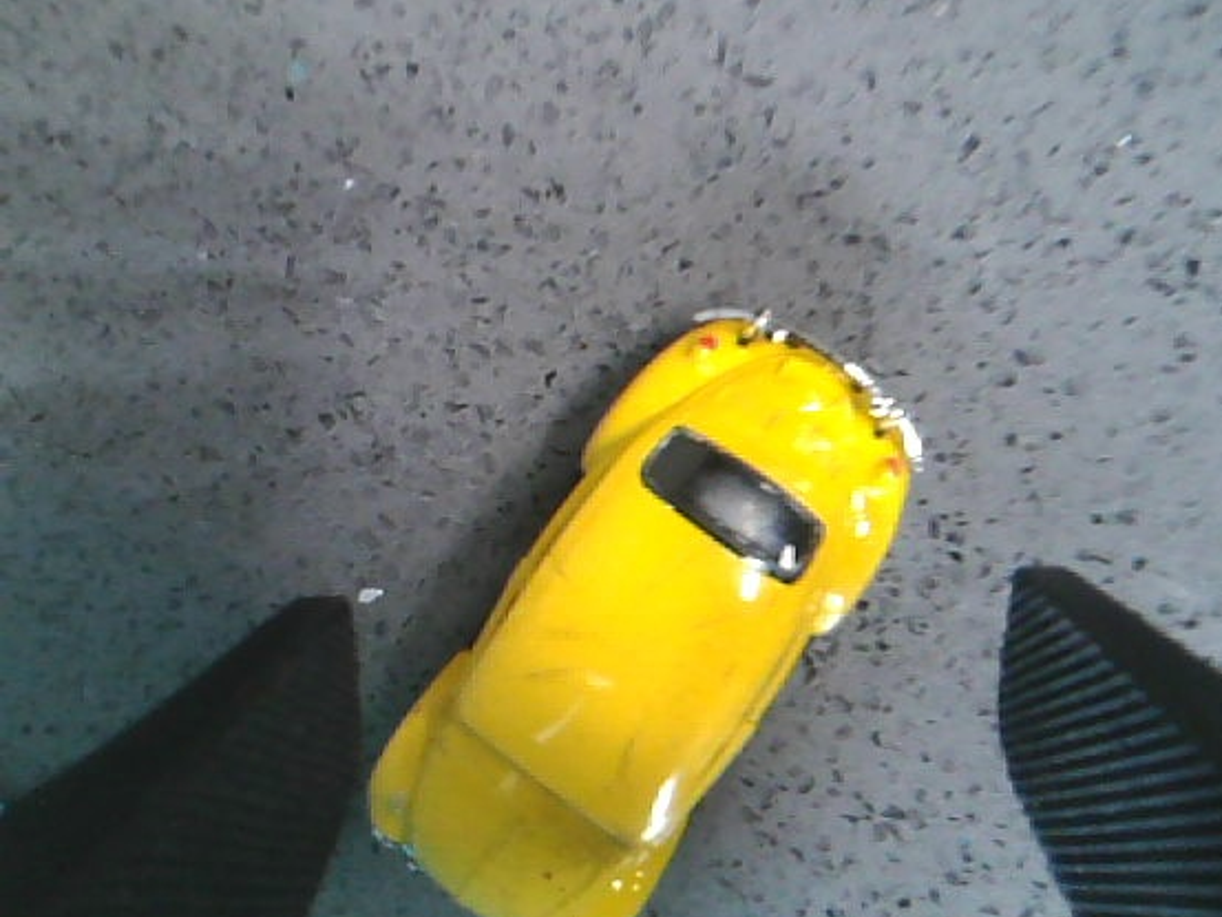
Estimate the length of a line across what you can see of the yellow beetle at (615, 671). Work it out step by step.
Physical size ≈ 9.5 cm
Opposite edges: (457, 898), (835, 358)
Size in the image = √((835 − 457)² + (898 − 358)²) = 659 px
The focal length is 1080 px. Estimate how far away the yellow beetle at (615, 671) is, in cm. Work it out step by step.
Distance = focal length × physical size / size in the image = 1080 × 9.5 / 659 = 15.6 cm
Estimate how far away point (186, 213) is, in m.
0.19
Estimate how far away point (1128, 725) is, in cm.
8.3
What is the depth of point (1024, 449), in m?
0.17
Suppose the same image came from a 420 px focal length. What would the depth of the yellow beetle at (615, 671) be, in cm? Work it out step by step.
Distance = focal length × physical size / size in the image = 420 × 9.5 / 659 = 6.1 cm
